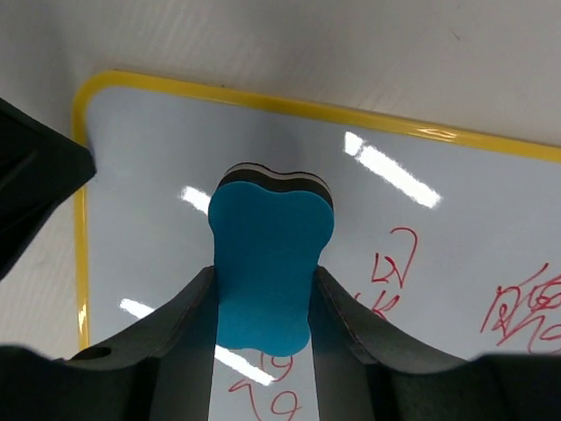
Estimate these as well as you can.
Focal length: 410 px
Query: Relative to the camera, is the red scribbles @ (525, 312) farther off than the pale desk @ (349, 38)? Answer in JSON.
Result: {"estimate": true}
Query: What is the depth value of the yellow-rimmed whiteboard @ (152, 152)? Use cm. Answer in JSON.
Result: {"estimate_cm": 17.9}
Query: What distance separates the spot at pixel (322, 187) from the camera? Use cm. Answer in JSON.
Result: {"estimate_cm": 14.3}
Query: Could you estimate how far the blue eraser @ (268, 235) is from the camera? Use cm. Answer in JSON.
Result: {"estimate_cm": 13.9}
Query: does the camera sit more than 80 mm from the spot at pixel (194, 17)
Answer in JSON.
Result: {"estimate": true}
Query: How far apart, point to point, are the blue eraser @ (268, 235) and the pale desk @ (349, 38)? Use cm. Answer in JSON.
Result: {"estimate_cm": 8.5}
